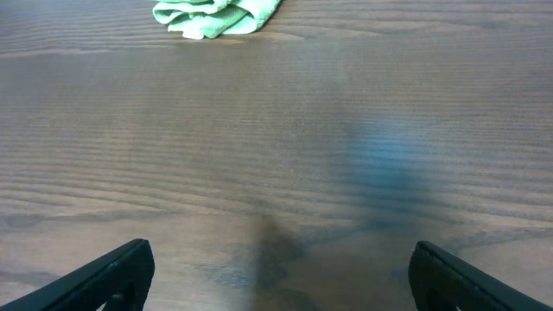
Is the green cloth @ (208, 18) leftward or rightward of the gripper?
left
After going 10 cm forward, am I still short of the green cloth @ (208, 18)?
Yes.
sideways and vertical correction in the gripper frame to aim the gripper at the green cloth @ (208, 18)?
7.1 cm to the left, then 7.3 cm up.
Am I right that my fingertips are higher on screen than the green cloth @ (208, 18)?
No.
